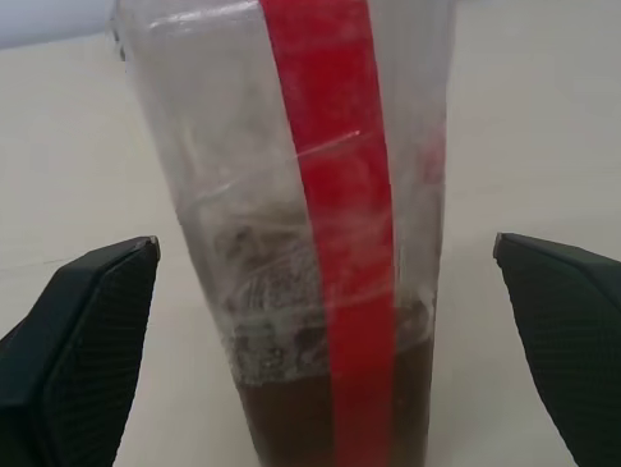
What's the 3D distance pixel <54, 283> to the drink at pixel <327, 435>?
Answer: 6.9 cm
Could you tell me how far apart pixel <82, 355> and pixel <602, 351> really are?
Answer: 7.1 cm
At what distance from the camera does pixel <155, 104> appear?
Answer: 7.3 cm
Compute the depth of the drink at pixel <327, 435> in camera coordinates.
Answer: 11.4 cm
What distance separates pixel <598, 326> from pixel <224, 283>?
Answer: 6.0 cm
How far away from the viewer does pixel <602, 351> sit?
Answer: 7.2 cm
